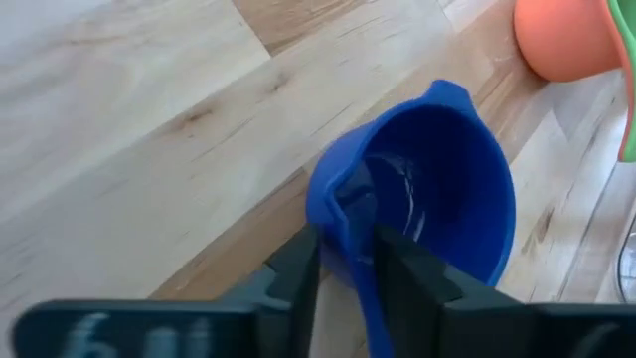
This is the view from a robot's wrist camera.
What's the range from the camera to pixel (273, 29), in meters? 0.140 m
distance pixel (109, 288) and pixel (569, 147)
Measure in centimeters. 30.9 cm
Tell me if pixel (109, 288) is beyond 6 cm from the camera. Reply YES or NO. YES
